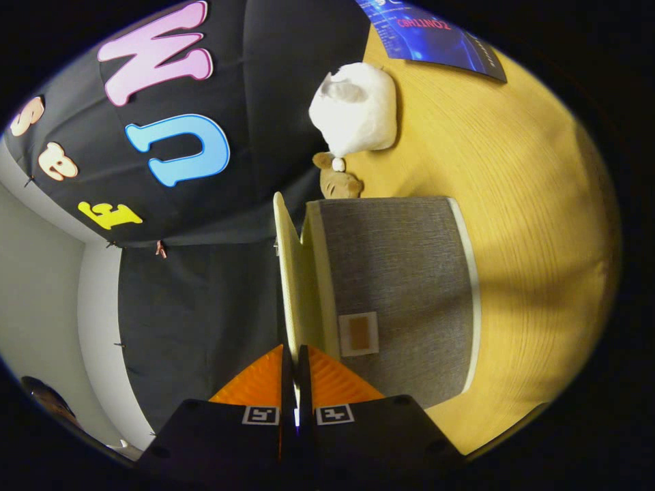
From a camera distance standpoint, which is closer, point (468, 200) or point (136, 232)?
point (468, 200)

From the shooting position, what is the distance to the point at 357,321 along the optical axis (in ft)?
0.538

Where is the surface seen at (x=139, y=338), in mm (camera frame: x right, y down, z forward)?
(-1021, 594, 802)

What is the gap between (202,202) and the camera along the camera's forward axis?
80.6 centimetres

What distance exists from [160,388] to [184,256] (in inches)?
35.94

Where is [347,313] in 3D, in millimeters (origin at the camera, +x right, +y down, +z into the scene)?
(17, 60, 165)

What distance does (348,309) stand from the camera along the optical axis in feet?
0.545

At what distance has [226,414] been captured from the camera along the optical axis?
0.162 ft

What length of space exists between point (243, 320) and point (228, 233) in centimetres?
49.7

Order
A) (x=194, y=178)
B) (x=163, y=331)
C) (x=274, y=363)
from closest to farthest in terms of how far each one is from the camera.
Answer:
(x=274, y=363) < (x=194, y=178) < (x=163, y=331)

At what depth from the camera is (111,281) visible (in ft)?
3.027

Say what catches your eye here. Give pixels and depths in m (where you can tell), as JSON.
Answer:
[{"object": "grey storage box", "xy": [401, 293], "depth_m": 0.176}, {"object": "wooden tabletop", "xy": [537, 225]}]

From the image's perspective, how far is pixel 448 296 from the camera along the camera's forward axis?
0.182 meters

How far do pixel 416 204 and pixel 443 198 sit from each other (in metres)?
0.043

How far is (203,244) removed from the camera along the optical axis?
107.2 centimetres

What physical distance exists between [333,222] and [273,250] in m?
0.966

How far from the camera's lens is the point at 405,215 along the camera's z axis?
0.647 feet

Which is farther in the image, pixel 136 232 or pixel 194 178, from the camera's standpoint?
pixel 136 232
